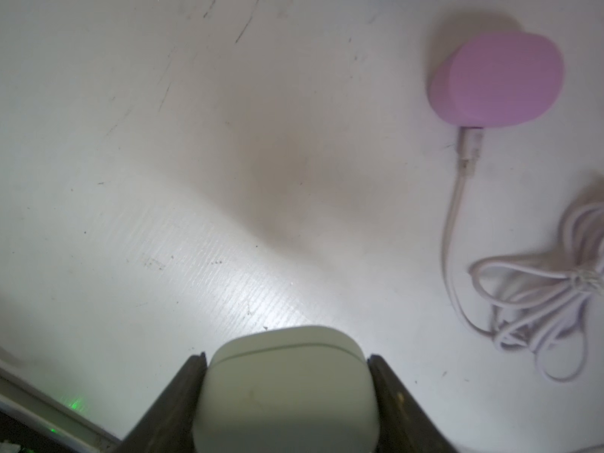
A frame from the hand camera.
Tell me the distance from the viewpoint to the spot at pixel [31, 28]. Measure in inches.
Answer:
I'd say 5.3 inches.
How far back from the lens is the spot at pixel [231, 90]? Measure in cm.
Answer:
Estimated at 14.9 centimetres.
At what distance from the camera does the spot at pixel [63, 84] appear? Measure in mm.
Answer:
Close to 141 millimetres.
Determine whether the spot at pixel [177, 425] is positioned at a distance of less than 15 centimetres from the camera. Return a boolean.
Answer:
true
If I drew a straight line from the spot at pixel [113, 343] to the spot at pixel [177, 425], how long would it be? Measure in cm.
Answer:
It's about 14.8 centimetres.
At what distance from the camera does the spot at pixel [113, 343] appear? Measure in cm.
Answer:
I'd say 17.0 centimetres.
